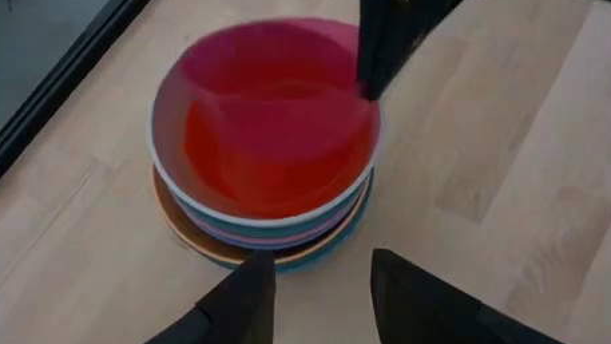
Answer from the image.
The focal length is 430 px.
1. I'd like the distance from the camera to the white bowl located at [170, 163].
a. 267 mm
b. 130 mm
a
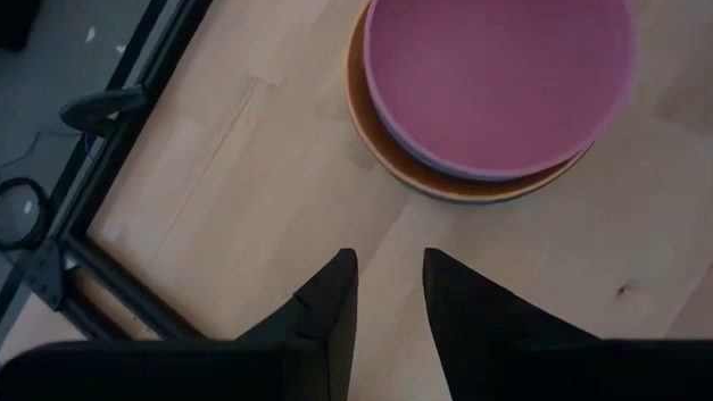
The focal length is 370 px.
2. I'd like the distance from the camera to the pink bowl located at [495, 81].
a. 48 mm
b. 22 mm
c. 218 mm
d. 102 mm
c
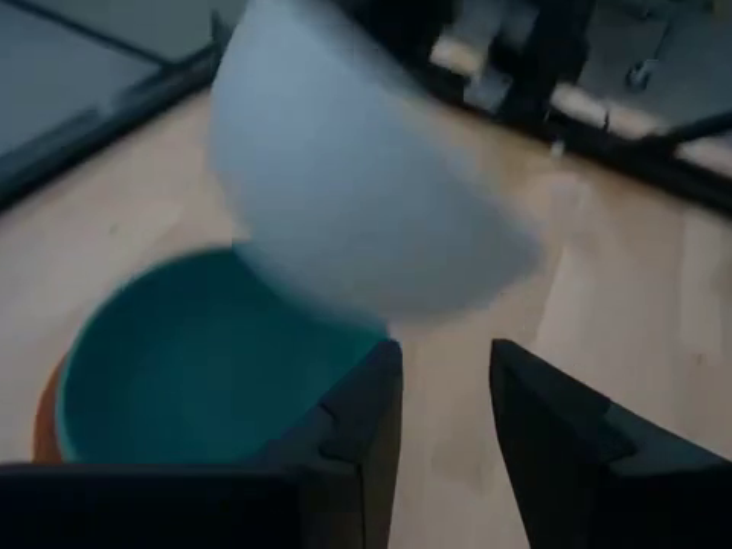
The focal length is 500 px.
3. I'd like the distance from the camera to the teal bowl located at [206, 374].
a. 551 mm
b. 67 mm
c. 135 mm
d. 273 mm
d
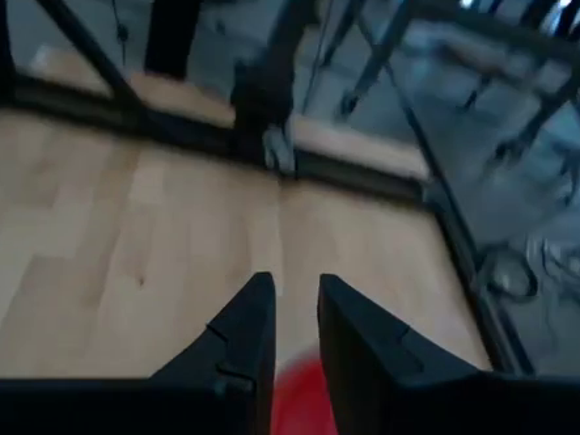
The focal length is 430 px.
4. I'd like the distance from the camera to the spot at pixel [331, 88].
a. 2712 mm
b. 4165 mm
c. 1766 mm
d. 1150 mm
a
